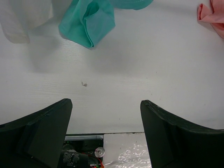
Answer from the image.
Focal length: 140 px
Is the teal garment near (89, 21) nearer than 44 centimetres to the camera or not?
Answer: Yes
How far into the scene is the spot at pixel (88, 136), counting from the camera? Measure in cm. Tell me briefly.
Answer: The camera is 39.1 centimetres from the spot at pixel (88, 136).
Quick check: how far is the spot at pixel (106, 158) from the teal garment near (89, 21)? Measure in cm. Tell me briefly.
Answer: About 37.9 centimetres, straight-line.
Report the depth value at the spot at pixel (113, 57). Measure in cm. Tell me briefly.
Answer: I'd say 40.9 centimetres.
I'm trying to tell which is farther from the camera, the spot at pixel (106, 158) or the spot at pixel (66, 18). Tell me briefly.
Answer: The spot at pixel (106, 158), by depth.
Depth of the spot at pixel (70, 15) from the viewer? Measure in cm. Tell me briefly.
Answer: 34.7 centimetres or so.
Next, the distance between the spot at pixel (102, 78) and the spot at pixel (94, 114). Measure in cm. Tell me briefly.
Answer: Around 10.7 centimetres.
